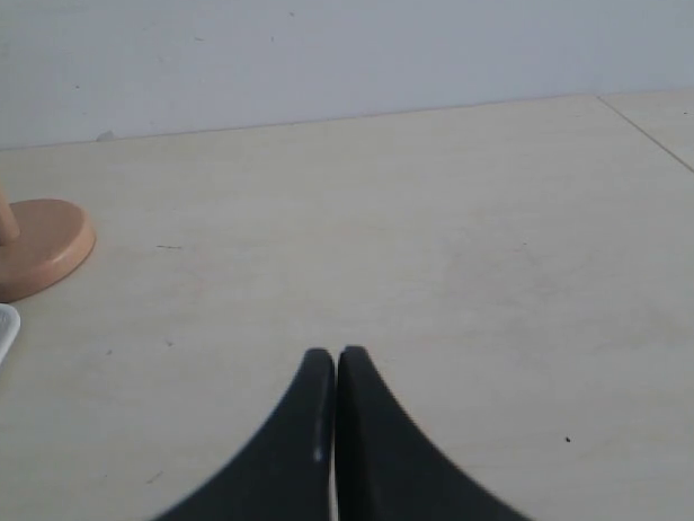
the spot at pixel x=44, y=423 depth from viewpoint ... 33 cm.
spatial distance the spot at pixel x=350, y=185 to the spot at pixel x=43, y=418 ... 32 cm.
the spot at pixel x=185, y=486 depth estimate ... 29 cm.
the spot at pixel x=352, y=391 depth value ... 10 cm.
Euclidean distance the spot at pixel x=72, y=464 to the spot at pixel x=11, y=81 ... 47 cm.
